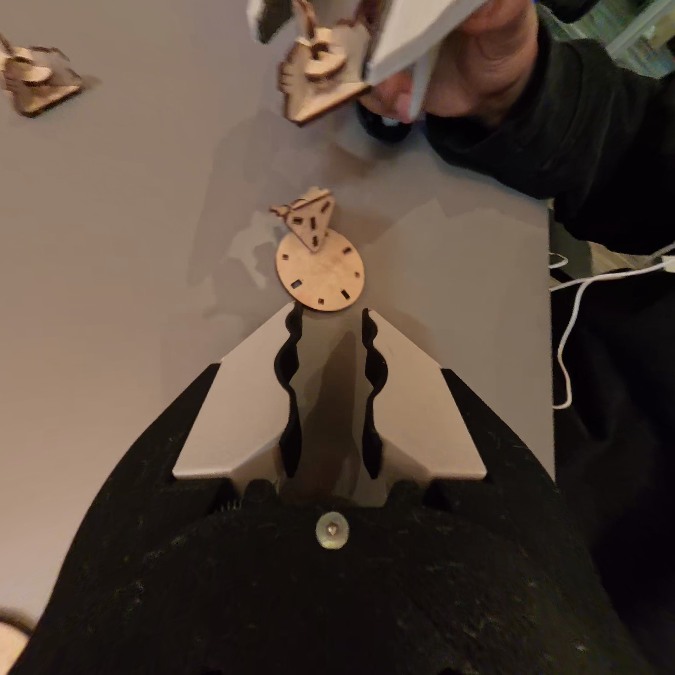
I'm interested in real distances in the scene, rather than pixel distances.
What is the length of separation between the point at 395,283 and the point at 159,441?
15.4 centimetres

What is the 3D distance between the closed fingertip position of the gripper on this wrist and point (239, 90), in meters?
0.152

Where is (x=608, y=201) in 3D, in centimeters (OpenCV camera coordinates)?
(26.8, -13.4, 28.0)

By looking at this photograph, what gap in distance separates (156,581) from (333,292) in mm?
134

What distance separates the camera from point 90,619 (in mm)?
41

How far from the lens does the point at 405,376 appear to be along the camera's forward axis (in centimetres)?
9.0

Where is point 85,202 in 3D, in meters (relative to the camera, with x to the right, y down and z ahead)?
(-0.112, -0.060, 0.126)

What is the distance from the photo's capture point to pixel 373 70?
7.7 cm

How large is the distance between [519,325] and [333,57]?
0.217 metres

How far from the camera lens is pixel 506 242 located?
246mm

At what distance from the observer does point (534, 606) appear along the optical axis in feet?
0.137

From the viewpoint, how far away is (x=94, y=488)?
10.4 centimetres

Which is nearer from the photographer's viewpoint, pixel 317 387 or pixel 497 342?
pixel 317 387

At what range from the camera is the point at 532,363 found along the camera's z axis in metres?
0.220

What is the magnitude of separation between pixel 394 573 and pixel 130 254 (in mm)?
152

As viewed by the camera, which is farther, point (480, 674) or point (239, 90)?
point (239, 90)

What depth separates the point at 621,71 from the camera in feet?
0.774

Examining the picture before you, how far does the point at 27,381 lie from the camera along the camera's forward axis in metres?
0.104

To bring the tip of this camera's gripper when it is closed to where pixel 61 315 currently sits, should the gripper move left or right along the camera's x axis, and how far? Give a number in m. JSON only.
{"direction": "left", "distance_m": 0.110}

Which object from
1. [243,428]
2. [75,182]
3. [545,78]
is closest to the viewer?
[243,428]

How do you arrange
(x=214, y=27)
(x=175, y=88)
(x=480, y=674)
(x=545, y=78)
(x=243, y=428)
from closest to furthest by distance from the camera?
(x=480, y=674) < (x=243, y=428) < (x=175, y=88) < (x=214, y=27) < (x=545, y=78)

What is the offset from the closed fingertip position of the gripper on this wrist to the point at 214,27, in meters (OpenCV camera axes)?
(-0.078, -0.181, 0.026)

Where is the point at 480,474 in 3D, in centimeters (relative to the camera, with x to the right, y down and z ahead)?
(3.2, 3.1, 6.3)

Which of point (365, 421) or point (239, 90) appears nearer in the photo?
point (365, 421)

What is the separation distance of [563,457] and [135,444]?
268mm

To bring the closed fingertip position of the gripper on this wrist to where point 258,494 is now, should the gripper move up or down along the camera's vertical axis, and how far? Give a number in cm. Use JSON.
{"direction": "down", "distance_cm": 4.7}

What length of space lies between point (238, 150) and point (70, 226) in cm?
9.3
